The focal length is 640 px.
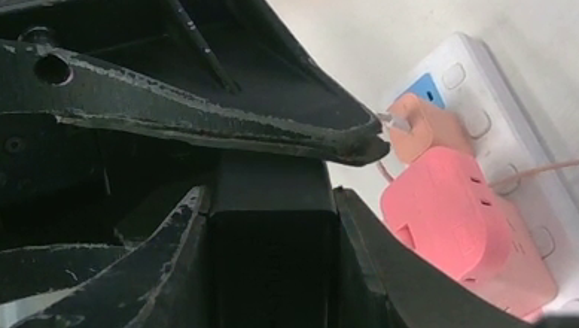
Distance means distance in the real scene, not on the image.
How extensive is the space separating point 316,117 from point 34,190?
0.107m

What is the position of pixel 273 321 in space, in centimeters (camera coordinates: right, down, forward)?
(-0.3, 3.0, 13.0)

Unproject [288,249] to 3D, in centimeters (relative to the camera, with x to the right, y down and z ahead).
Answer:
(0.0, 1.6, 12.4)

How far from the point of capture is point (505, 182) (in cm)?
36.4

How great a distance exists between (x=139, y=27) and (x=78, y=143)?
0.047 m

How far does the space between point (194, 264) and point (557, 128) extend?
33.9 centimetres

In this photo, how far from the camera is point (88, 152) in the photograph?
0.208m

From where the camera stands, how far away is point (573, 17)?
15.52 inches

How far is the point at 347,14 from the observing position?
22.24 inches

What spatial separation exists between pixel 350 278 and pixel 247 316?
4.4cm

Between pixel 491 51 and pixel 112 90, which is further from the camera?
pixel 491 51

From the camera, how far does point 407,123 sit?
0.375 m

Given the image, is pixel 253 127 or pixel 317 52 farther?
pixel 317 52

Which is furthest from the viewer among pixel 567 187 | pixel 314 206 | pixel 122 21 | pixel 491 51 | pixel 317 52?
pixel 317 52

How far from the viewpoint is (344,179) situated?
51.2 cm

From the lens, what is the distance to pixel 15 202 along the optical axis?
207 millimetres

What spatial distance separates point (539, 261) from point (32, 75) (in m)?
0.268

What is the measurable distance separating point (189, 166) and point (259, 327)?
0.270 feet

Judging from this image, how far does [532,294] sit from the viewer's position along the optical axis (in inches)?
12.58

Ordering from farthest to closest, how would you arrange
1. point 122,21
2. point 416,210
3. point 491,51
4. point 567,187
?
point 491,51
point 567,187
point 416,210
point 122,21

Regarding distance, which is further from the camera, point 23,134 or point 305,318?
point 23,134

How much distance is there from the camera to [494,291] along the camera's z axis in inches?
11.94

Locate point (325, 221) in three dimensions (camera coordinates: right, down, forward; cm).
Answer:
(0.7, 1.0, 12.4)
